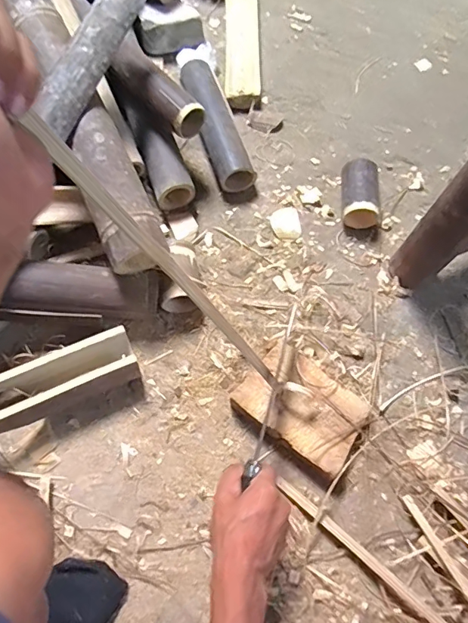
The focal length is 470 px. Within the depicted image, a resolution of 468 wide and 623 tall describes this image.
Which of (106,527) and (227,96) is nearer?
(106,527)

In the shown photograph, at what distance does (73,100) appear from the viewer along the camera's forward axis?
62.4 centimetres

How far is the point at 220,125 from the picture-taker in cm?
79.2

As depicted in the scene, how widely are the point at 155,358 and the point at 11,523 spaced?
0.443 m

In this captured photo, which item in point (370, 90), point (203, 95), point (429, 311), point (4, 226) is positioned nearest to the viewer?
point (4, 226)

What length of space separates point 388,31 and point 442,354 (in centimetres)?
69.8

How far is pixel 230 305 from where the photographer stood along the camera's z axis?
28.91 inches

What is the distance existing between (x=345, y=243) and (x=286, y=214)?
0.111 metres

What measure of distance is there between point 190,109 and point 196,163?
145 millimetres

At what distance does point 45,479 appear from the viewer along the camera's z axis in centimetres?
61.1

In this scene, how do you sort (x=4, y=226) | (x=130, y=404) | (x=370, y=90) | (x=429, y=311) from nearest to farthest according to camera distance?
(x=4, y=226) < (x=130, y=404) < (x=429, y=311) < (x=370, y=90)

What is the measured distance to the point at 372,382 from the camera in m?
0.692

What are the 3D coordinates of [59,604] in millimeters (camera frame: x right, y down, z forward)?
(-199, 333, 523)

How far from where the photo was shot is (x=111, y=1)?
648mm

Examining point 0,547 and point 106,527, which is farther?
point 106,527

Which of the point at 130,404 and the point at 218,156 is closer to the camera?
the point at 130,404

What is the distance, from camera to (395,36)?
0.972m

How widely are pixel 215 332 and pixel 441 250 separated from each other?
1.107ft

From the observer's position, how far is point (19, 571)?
0.238 m

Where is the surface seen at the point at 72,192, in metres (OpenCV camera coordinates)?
(-0.255, -0.189, 0.730)

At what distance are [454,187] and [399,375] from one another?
0.916 feet

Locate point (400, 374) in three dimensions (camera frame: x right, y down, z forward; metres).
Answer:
(0.247, 0.094, 0.701)

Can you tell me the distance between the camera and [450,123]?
88.4 cm
